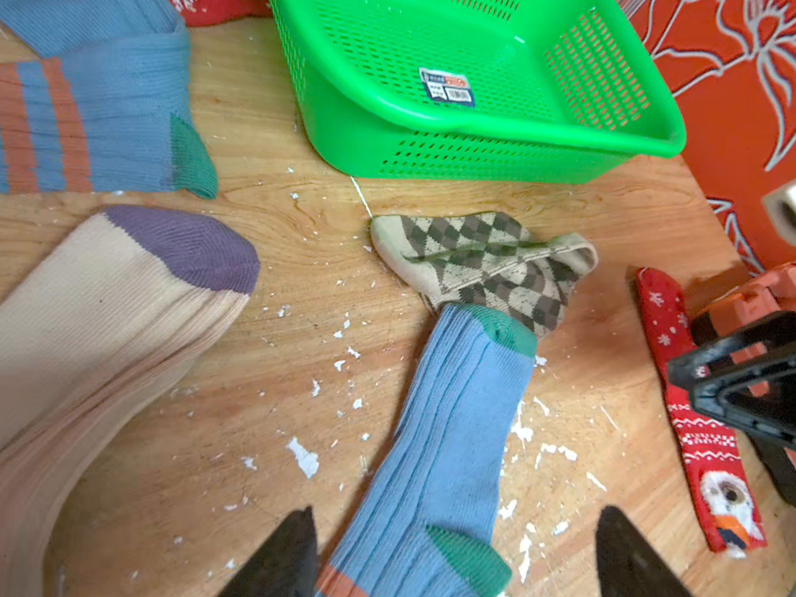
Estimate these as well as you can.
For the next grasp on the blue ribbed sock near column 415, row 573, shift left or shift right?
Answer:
left
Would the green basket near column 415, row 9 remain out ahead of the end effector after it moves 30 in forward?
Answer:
no
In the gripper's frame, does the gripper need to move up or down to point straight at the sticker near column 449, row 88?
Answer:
up
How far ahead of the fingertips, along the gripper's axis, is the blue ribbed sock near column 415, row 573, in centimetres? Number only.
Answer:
6.5
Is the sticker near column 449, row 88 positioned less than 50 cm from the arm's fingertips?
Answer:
yes
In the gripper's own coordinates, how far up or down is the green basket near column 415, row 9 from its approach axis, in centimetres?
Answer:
up 12.9
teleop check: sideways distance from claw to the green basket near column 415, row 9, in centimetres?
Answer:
left 3.4
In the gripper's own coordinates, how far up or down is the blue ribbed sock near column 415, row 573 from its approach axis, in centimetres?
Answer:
down 12.3
